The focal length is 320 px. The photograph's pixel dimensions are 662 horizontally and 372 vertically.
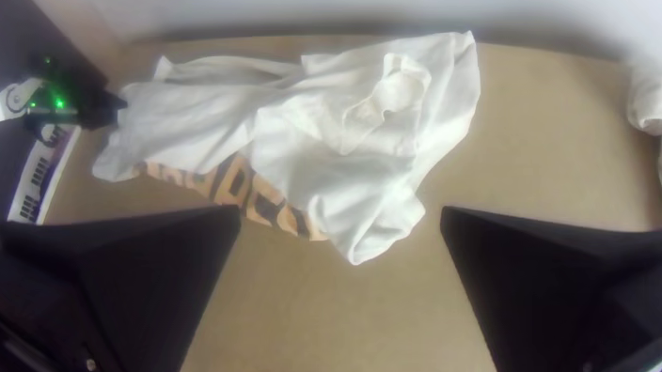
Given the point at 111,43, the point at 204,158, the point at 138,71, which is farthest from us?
the point at 111,43

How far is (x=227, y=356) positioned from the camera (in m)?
0.324

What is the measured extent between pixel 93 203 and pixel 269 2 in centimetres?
54.1

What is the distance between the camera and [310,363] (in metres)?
0.298

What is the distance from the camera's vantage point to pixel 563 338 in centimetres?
4.7

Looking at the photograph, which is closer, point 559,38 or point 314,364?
point 314,364

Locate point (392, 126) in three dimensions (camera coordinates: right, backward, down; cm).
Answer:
(6.3, -32.4, -6.1)

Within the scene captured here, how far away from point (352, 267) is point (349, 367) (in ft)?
0.352

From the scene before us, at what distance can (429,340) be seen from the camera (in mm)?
275

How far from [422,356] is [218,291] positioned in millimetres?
237

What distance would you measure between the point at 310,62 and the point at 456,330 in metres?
0.345

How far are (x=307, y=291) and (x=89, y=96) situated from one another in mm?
472

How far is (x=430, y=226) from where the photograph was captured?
0.316 m

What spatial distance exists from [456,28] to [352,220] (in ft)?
1.400

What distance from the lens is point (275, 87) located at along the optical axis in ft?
1.313

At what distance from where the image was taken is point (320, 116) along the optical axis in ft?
1.079

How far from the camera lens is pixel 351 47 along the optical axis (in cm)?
43.9

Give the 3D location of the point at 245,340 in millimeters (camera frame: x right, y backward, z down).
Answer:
(-95, -326, 177)

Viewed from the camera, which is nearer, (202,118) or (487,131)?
(487,131)

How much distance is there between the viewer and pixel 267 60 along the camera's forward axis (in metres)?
0.461

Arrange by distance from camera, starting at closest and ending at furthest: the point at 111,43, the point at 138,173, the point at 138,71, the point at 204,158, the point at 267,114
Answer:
the point at 267,114 < the point at 204,158 < the point at 138,173 < the point at 138,71 < the point at 111,43

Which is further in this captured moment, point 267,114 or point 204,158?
point 204,158

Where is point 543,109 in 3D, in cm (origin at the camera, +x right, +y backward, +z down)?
(25.3, -31.6, -8.1)
